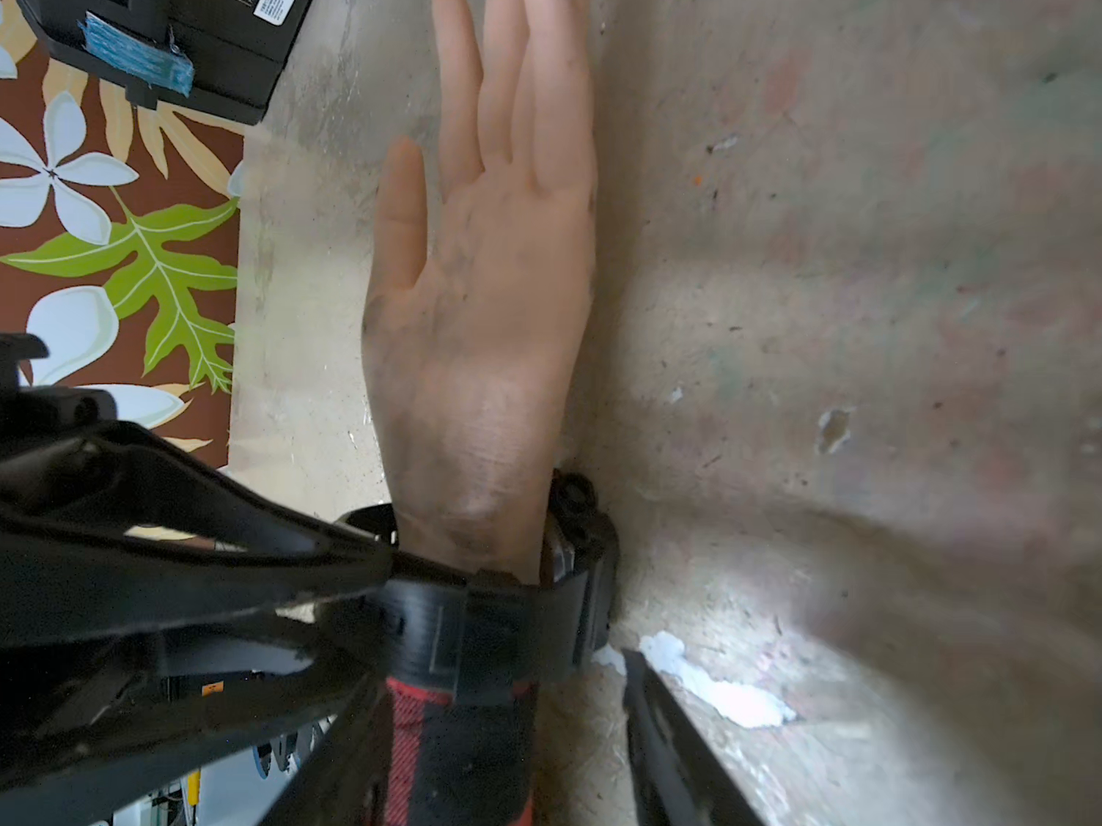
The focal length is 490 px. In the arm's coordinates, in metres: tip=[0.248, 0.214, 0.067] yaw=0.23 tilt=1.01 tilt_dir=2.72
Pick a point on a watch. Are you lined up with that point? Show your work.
Watch: pixel (581, 579)
Spot straight below the gripper: (684, 631)
Error right in the image ≈ -0.010 m
Error up in the image ≈ 0.015 m
Image right, in the arm's axes = (cos(yaw), sin(yaw)) = (cos(0.23), sin(0.23)) = (0.974, 0.228)
Image up, in the arm's axes = (-sin(yaw), cos(yaw)) = (-0.228, 0.974)
Move = error right × image right + error up × image up = -0.010 × (0.974, 0.228) + 0.015 × (-0.228, 0.974) = (-0.013, 0.012) m
Target = tip + move = (0.248, 0.214) + (-0.013, 0.012) = (0.235, 0.226) m
Length of the move = √((-0.013)² + 0.012²) = 0.018 m
Lined up (within 0.02 m)? 0.018 < 0.02, so yes
